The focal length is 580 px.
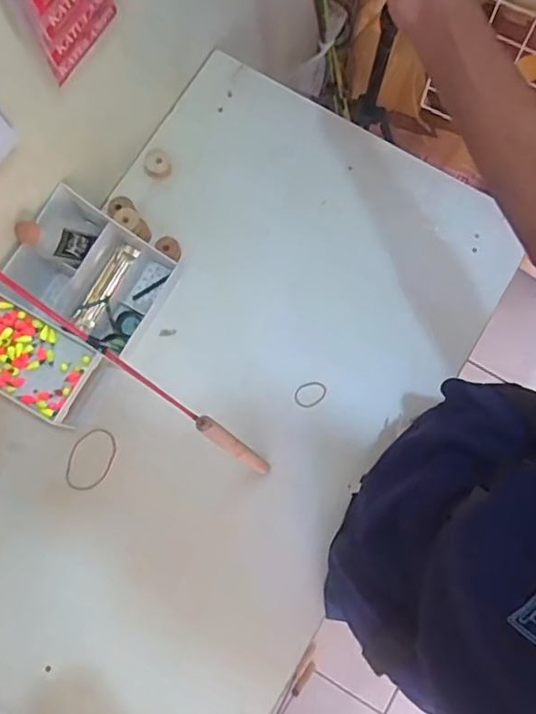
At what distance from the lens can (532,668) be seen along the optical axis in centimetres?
28.5

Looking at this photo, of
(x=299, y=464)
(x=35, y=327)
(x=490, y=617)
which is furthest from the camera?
(x=299, y=464)

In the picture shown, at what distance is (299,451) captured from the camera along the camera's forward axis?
0.712 m

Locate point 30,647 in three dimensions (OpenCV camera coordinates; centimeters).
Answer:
(-26.5, 32.3, 64.6)

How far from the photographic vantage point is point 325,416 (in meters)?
0.724

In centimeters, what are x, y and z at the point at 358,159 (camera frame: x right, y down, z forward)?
(11.7, -25.6, 75.1)

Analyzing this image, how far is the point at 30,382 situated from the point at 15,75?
297 millimetres

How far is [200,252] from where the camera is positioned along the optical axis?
0.733 m

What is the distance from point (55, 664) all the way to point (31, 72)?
0.607 meters

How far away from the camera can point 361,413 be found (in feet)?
2.369

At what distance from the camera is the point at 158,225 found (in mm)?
727

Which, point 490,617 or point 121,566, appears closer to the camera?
point 490,617

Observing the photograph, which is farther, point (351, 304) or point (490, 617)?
point (351, 304)

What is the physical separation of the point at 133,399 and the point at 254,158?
0.351 m

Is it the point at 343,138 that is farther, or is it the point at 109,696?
the point at 343,138

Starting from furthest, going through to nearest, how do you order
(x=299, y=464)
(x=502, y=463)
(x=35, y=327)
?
(x=299, y=464) → (x=35, y=327) → (x=502, y=463)

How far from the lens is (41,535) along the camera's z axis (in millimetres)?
670

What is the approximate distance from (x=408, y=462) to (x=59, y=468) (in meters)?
0.405

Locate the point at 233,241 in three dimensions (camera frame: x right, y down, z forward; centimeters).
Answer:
(-4.4, -14.8, 74.3)

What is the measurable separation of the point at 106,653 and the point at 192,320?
0.395 metres

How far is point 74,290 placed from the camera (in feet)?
2.356

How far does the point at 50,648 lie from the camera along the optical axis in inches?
25.45

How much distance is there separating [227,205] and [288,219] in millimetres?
82
